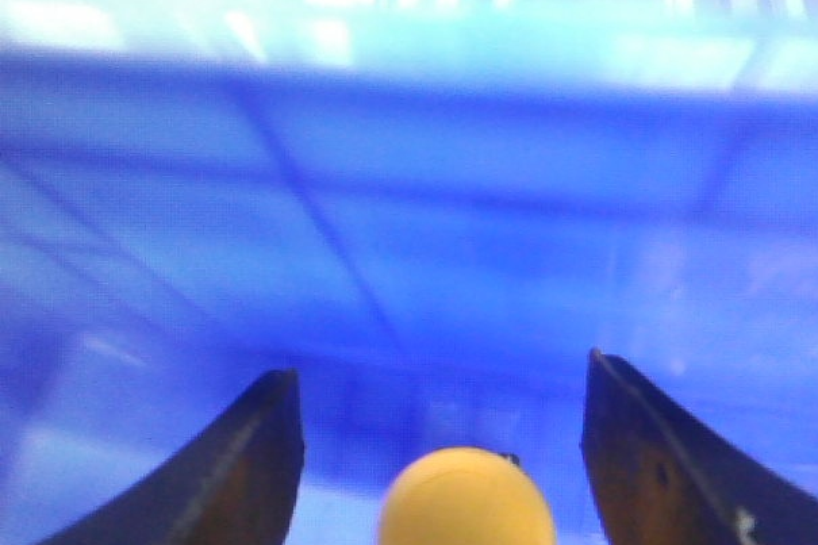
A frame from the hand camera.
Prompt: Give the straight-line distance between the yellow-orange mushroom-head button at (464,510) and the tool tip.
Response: 0.036 m.

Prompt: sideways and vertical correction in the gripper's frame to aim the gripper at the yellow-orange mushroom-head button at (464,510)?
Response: Right: 0.005 m, then down: 0.034 m.

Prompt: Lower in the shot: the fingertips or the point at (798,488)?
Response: The point at (798,488).

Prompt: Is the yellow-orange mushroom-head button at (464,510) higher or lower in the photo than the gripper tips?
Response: Lower.

